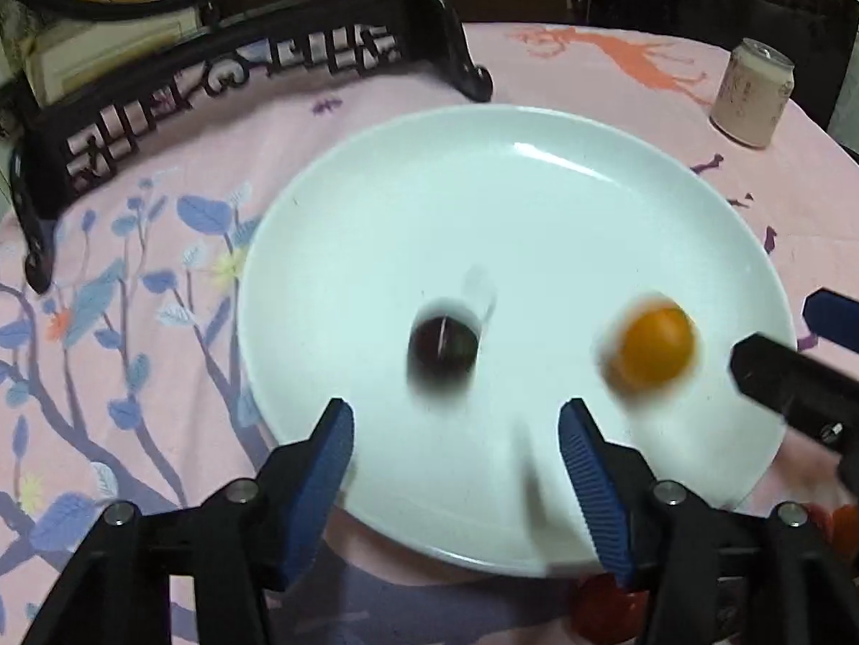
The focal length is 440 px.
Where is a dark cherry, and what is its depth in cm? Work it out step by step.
Location: (444, 344)
Opposite edges: (409, 348), (478, 348)
Size in pixels = 478 - 409 = 69 px
Actual size: about 2.5 cm
Distance = focal length * actual size / size in pixels = 440 * 2.5 / 69 = 15.9 cm
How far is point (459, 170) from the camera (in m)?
0.254
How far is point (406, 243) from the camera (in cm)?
22.4
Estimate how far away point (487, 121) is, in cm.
26.0
